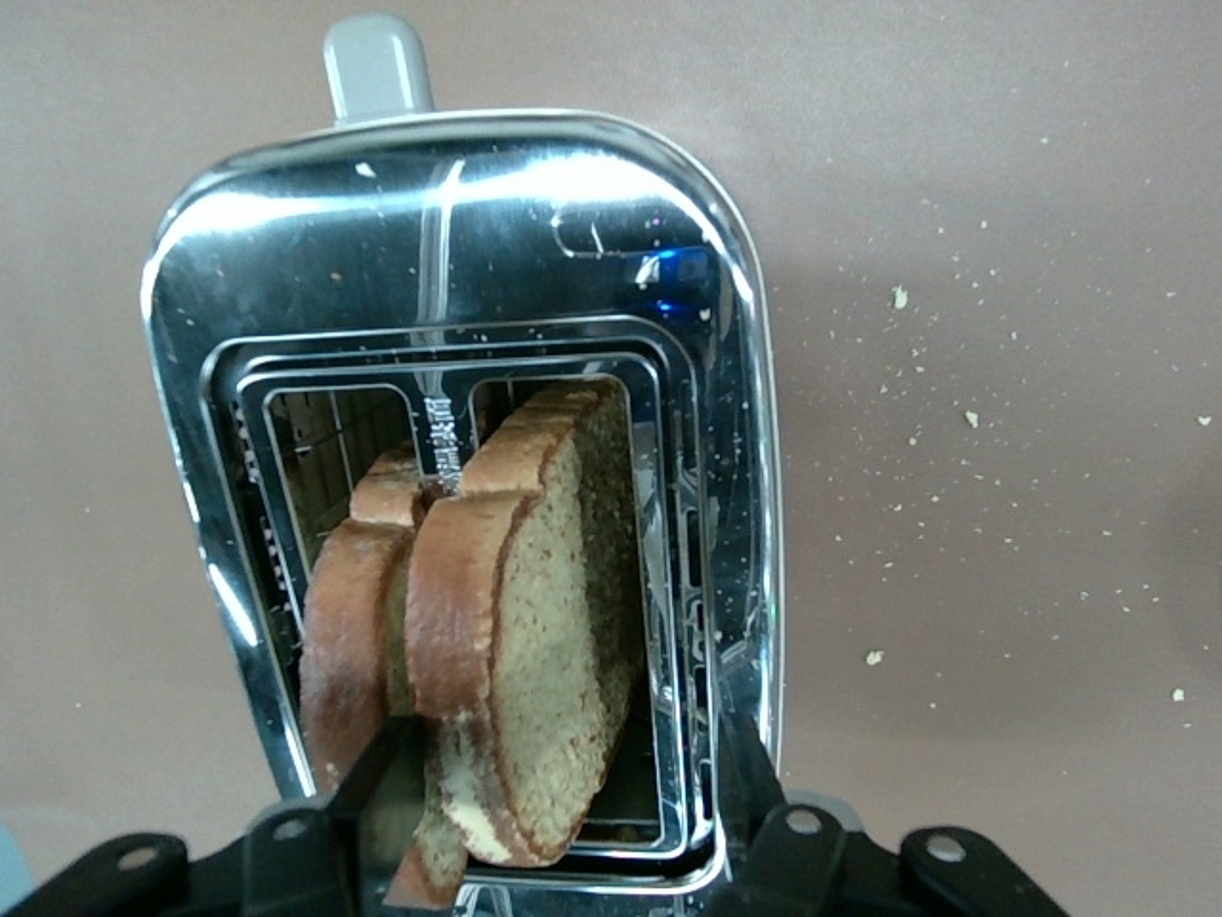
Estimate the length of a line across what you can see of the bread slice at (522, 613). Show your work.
True span ≈ 10.4 cm
Edge pixels: (511, 417), (538, 863)
Span in the image = √((538 − 511)² + (863 − 417)²) = 447 px
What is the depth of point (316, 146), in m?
0.155
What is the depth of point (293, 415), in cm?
18.5
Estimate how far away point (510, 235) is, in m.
0.154
